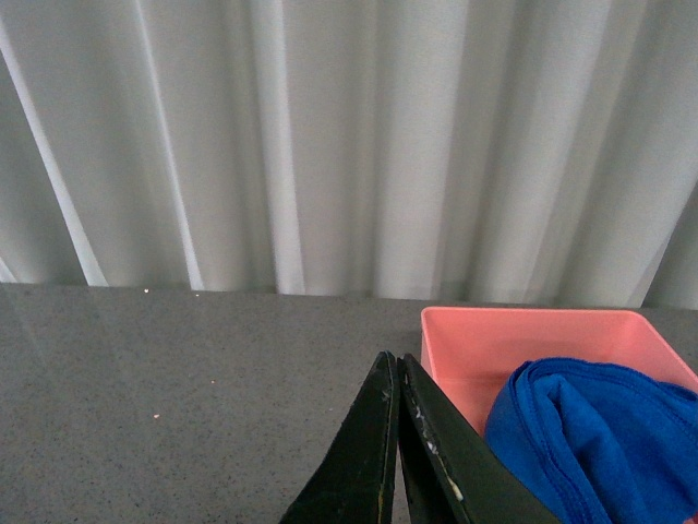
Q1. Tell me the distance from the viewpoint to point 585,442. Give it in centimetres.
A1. ~39.9 centimetres

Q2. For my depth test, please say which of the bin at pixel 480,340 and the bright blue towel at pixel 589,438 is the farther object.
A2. The bin

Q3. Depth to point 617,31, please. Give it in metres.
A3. ~0.477 metres

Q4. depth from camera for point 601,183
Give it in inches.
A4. ~23.3 inches

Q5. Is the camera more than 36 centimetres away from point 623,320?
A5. Yes

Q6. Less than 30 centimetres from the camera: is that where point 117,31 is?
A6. No

